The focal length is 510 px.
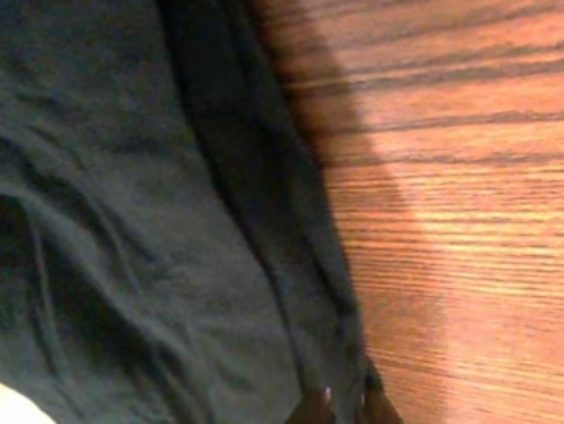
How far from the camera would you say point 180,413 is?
0.763 feet

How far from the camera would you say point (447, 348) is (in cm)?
14.6

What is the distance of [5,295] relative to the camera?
0.266m

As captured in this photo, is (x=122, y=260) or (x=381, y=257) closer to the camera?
(x=381, y=257)

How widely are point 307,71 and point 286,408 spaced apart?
0.117m

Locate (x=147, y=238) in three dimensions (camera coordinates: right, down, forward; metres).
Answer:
(-0.047, 0.009, 0.187)

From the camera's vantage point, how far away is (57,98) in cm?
18.1

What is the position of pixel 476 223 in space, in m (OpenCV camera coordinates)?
(0.048, 0.003, 0.123)

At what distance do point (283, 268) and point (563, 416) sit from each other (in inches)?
3.58

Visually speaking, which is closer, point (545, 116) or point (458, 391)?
point (545, 116)

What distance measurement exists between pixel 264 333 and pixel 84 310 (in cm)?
10.3

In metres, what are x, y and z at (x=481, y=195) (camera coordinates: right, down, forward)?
(0.048, -0.004, 0.118)

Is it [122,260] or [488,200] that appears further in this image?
[122,260]

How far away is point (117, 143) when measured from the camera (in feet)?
0.572

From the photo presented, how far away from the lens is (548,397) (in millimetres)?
133

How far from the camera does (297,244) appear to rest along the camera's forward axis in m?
0.155

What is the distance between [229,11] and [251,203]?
0.052 m

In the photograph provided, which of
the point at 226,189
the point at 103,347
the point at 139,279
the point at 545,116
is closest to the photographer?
the point at 545,116

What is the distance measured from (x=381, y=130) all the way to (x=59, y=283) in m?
0.173

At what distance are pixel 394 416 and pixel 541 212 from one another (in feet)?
0.207

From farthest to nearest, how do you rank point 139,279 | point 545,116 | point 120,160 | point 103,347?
1. point 103,347
2. point 139,279
3. point 120,160
4. point 545,116

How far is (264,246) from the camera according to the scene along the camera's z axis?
15.8 cm

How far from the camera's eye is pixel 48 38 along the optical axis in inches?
6.66
